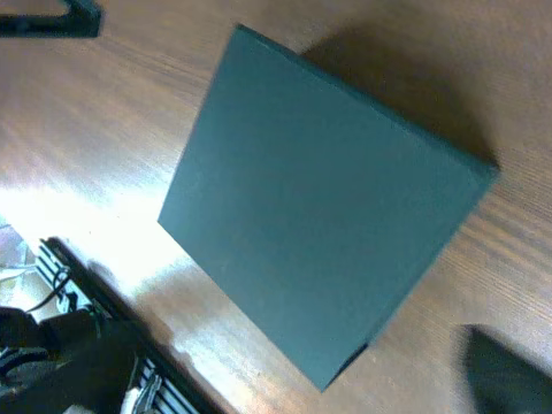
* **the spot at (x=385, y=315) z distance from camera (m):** 0.233
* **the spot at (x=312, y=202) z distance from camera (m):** 0.248
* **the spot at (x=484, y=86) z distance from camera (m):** 0.254
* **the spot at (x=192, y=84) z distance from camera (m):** 0.427
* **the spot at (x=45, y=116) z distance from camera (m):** 0.636
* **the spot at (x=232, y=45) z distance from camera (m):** 0.278
